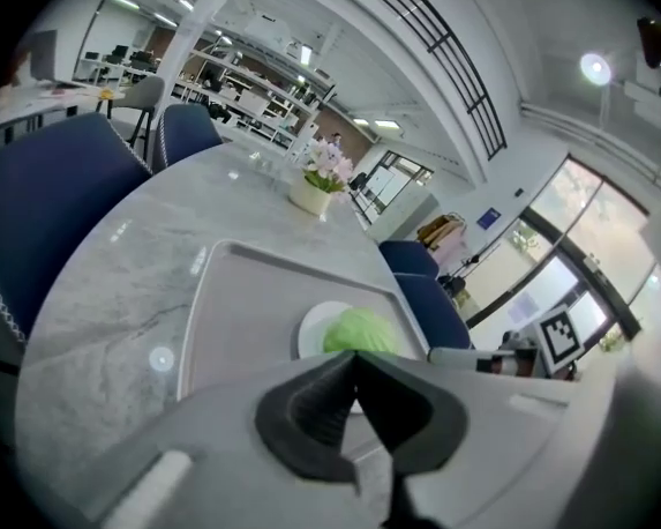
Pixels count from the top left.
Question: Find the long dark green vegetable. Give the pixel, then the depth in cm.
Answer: I don't see the long dark green vegetable anywhere in the frame.

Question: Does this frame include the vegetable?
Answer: yes

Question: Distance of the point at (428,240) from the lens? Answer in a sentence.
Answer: The point at (428,240) has a depth from the camera of 297cm.

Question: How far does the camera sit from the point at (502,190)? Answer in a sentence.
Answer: The estimated depth of the point at (502,190) from the camera is 242cm.

